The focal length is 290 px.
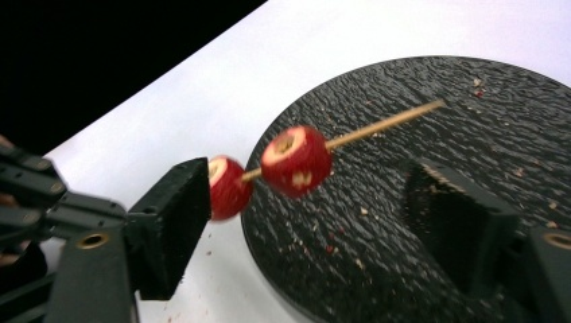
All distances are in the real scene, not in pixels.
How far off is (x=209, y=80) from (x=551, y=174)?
368mm

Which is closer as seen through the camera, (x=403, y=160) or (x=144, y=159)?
(x=403, y=160)

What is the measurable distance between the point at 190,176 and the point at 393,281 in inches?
4.48

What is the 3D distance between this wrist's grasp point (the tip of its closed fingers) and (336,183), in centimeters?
9.0

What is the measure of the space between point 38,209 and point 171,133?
0.584 ft

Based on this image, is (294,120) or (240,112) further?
(240,112)

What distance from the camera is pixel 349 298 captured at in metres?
0.14

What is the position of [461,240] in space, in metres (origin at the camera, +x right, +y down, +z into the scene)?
(0.046, 0.021, 0.076)

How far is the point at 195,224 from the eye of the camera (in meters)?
0.09

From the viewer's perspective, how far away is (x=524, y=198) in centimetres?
14.6

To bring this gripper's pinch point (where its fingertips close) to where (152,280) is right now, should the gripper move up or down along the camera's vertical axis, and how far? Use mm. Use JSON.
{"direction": "down", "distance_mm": 22}

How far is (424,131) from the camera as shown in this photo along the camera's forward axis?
0.20 m

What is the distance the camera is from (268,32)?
435mm

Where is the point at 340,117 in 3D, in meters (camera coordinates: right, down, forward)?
(0.044, -0.035, 0.234)

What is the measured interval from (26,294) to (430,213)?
10.0cm

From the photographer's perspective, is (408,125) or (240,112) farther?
(240,112)

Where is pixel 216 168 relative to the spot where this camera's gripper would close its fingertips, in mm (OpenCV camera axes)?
(-39, -3, 18)

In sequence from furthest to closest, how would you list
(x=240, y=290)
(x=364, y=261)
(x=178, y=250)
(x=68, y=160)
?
(x=68, y=160), (x=240, y=290), (x=364, y=261), (x=178, y=250)

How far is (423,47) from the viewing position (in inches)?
10.90

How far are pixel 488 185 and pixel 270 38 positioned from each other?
0.35 meters

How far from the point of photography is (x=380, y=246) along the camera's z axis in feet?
0.52

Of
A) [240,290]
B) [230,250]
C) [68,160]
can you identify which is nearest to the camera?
[240,290]

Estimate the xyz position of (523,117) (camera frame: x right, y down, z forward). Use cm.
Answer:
(14.0, -2.6, 17.1)

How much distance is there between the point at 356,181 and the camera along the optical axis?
19.5cm

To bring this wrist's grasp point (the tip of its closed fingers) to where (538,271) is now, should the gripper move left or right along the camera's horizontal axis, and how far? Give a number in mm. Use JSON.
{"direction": "right", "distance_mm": 39}

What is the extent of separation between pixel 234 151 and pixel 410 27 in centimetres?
22.6

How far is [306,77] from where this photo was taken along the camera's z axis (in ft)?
1.04
